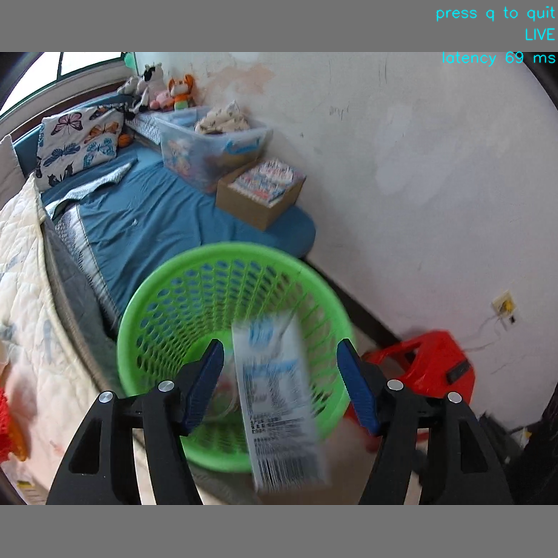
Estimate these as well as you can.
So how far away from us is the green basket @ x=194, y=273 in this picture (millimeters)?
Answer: approximately 282 mm
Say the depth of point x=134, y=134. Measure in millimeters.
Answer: approximately 902 mm
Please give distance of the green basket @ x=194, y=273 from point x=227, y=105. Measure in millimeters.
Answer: approximately 927 mm
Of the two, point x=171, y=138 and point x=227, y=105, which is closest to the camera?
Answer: point x=171, y=138
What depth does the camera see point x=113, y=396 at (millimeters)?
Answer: approximately 59 mm
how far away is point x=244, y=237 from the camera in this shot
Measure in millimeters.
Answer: approximately 685 mm
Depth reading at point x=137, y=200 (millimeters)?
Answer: approximately 658 mm
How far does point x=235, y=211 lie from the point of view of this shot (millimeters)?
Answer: approximately 703 mm
